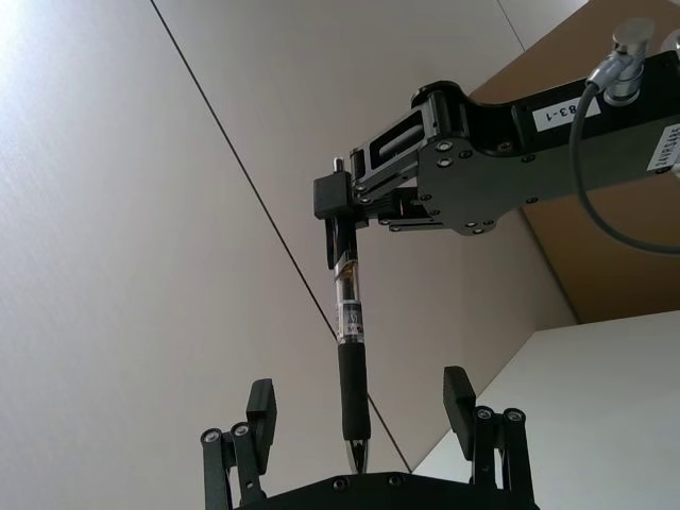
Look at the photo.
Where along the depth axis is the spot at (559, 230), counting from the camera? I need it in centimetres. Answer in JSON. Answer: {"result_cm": 89}
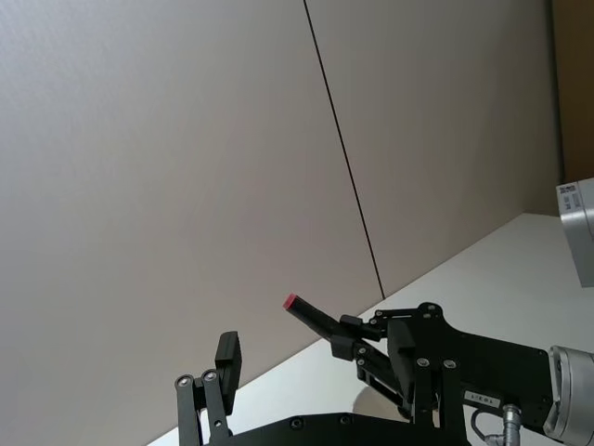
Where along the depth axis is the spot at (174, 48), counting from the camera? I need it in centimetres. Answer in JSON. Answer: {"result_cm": 47}
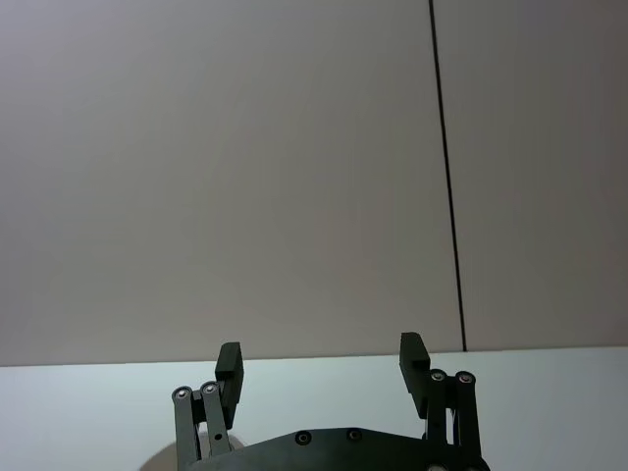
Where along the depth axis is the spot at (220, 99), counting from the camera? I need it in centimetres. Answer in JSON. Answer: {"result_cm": 48}
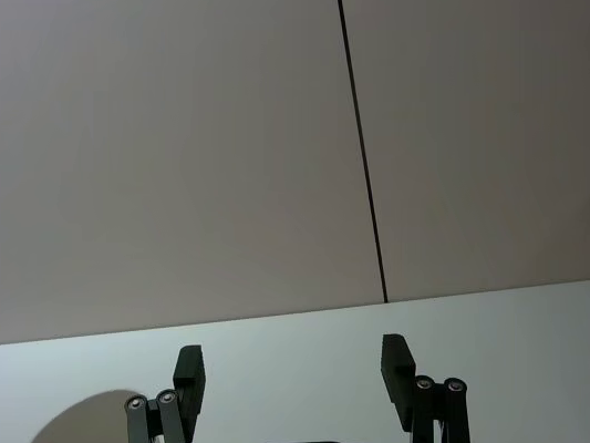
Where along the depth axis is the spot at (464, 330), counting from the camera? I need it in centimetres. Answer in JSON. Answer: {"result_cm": 49}
